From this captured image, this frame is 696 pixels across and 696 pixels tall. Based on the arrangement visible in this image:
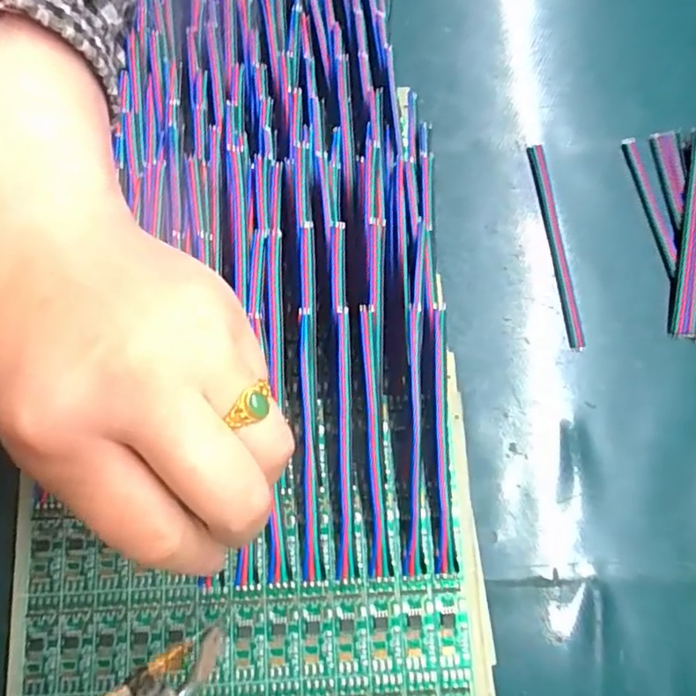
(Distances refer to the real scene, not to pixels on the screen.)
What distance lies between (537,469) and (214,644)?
14.3 centimetres

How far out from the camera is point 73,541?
0.200m

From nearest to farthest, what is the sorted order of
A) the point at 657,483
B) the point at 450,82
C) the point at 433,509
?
the point at 433,509
the point at 657,483
the point at 450,82

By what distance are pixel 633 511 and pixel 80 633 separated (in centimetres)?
21.9

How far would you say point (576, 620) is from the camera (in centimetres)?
22.3

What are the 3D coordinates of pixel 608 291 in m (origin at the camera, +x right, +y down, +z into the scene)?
(0.117, -0.025, 0.247)

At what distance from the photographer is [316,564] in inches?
7.91

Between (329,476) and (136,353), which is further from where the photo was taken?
(329,476)

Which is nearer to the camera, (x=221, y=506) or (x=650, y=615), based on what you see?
(x=221, y=506)

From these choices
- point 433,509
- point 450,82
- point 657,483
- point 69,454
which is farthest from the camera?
point 450,82

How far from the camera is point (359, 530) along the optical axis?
203mm

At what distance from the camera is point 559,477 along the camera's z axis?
0.763 feet

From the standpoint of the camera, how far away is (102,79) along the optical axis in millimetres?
204

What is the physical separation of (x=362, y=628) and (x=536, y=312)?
14.8 centimetres

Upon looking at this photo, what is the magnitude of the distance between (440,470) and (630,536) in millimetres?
90

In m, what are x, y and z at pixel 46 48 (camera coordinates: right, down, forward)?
(-0.103, -0.102, 0.188)

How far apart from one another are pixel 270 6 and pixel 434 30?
79mm

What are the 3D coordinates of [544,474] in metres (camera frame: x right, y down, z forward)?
(0.083, 0.053, 0.233)

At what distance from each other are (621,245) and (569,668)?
181 mm

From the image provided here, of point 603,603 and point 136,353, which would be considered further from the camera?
point 603,603

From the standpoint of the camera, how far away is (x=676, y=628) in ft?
0.733

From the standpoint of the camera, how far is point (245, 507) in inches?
5.77

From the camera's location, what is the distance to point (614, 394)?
0.785 feet
